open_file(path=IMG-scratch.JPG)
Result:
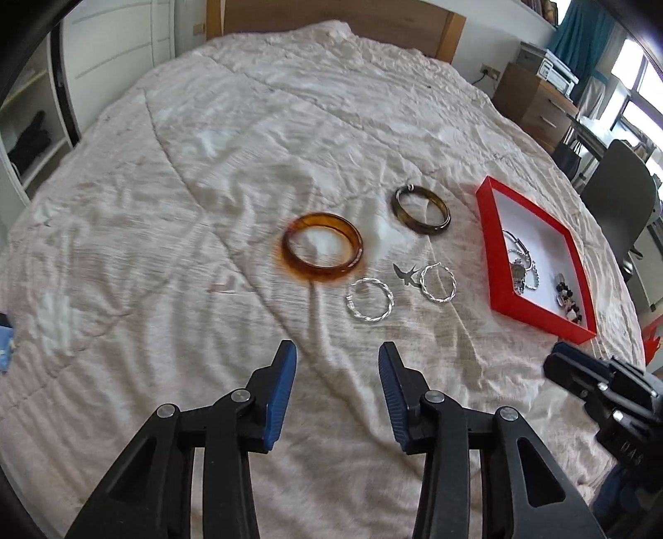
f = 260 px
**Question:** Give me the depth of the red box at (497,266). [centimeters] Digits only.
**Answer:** 23.7

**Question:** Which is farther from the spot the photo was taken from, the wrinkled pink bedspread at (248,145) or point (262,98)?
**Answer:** point (262,98)

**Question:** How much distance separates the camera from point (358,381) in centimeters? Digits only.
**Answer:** 18.0

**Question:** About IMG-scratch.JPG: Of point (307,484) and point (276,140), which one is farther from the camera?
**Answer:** point (276,140)

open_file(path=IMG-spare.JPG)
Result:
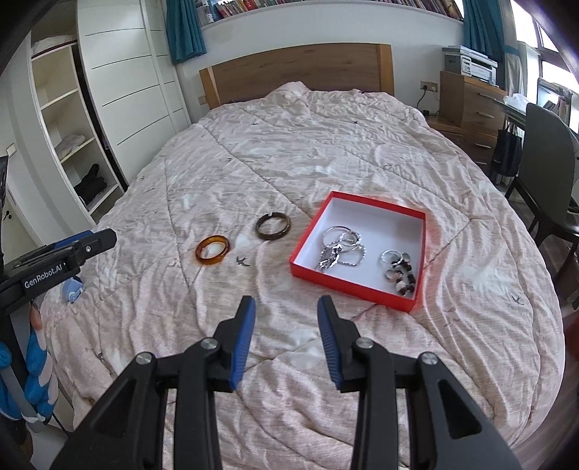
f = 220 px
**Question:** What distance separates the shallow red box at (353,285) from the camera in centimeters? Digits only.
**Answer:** 30.2

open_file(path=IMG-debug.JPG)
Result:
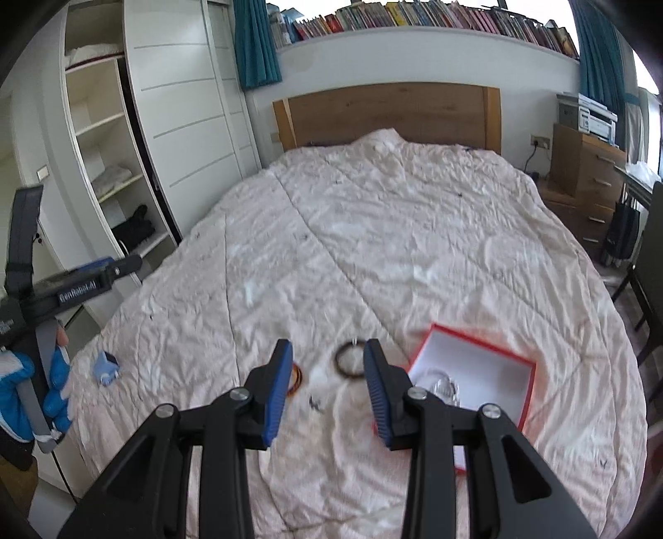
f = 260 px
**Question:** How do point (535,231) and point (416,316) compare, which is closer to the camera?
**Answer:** point (416,316)

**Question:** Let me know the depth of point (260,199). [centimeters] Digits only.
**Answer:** 105.1

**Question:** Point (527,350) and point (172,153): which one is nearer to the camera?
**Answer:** point (527,350)

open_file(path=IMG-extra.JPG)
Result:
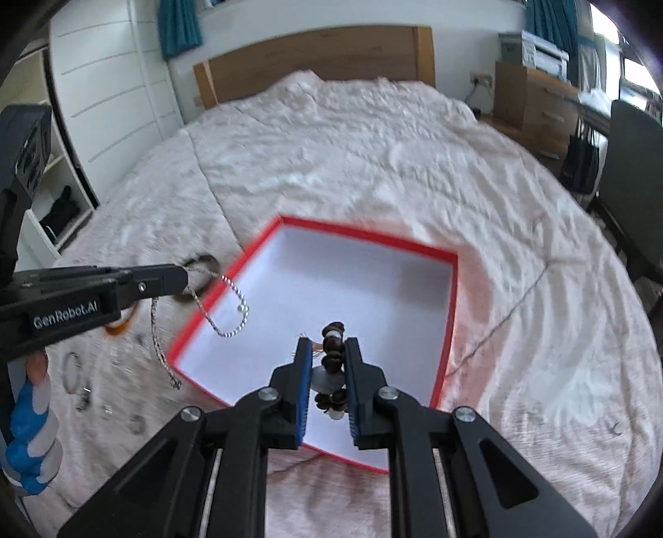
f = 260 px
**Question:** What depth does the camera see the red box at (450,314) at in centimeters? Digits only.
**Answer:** 19.4

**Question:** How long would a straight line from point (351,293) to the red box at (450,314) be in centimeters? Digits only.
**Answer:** 10.0

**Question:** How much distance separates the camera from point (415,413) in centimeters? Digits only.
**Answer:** 6.5

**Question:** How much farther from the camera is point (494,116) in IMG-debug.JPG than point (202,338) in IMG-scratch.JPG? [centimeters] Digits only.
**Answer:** 91.8

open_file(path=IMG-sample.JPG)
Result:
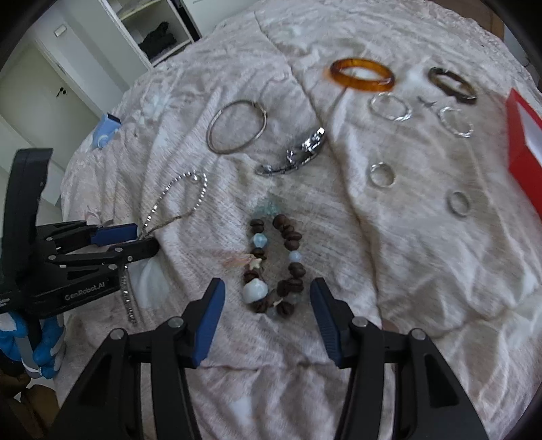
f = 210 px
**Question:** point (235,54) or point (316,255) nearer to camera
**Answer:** point (316,255)

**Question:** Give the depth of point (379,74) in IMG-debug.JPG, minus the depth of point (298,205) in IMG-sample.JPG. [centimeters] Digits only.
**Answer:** 109.1

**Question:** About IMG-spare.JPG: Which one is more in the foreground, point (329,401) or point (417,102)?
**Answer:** point (329,401)

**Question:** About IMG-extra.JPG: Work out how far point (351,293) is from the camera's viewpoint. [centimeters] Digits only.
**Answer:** 25.4

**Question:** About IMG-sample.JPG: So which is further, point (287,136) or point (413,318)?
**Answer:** point (287,136)

